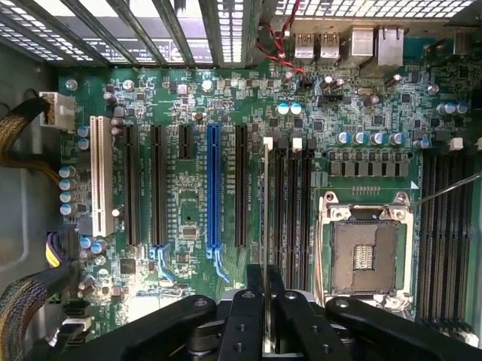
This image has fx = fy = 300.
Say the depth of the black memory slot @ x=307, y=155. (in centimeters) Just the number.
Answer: 21.3
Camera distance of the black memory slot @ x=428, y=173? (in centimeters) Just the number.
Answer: 22.1
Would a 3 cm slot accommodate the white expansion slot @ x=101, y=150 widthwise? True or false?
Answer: True.
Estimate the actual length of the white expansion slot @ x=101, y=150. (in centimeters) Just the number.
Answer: 8.5
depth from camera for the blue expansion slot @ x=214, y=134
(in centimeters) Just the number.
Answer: 21.4
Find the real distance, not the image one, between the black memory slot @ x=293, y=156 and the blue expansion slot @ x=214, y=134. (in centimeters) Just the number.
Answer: 6.0
